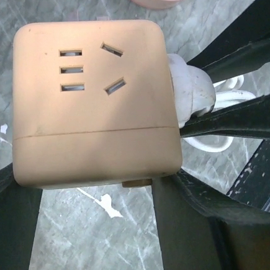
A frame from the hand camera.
width of the socket at [93, 102] in scene: 5.4cm
measured depth of the socket at [93, 102]: 8.9cm
